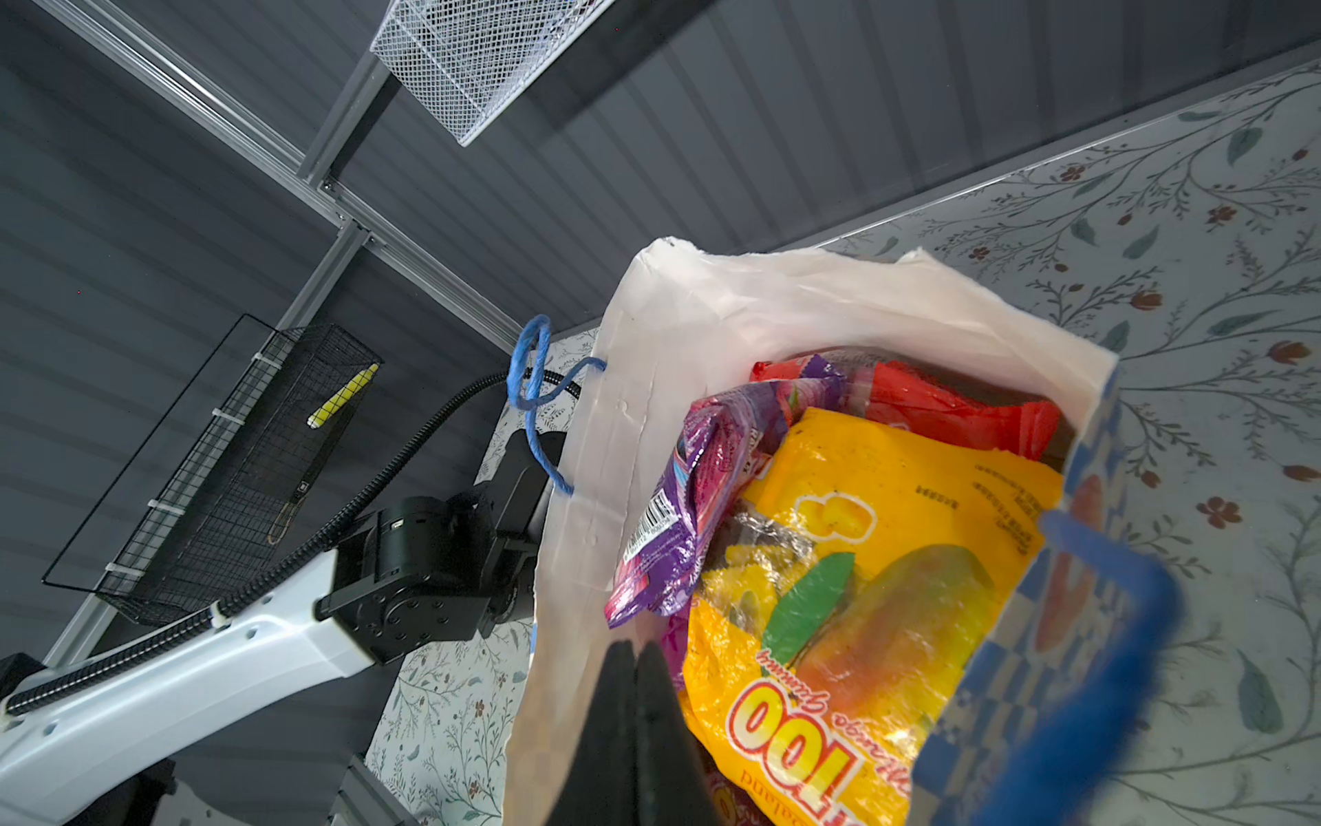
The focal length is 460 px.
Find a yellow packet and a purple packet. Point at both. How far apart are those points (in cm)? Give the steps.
Yellow packet: at (874, 552), depth ≈ 19.9 cm
Purple packet: at (736, 425), depth ≈ 24.2 cm
Difference across the image ≈ 7.0 cm
Depth difference = 24.2 - 19.9 = 4.3 cm
Straight-line distance = sqrt(difference across the image^2 + depth difference^2) = sqrt(7.0^2 + 4.3^2) = 8.2 cm
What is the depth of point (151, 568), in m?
0.58
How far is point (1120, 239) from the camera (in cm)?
36.7
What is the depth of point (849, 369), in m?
0.27
